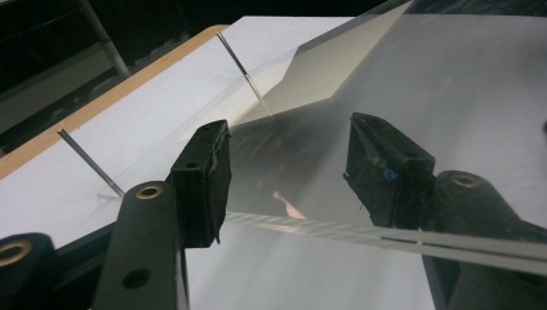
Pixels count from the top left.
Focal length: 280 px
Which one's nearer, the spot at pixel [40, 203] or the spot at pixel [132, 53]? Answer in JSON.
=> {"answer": "spot at pixel [40, 203]"}
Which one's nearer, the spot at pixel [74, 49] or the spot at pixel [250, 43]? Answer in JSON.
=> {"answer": "spot at pixel [250, 43]"}
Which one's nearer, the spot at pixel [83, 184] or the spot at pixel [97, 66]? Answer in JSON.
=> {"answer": "spot at pixel [83, 184]"}
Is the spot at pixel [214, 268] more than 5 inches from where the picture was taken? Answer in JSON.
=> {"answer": true}
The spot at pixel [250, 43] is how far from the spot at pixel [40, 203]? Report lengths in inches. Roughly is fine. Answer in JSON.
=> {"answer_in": 15}
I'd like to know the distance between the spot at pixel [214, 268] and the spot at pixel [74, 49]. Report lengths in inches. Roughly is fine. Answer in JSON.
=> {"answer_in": 71}
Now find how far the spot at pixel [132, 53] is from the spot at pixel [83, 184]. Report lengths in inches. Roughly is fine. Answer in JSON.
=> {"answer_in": 75}
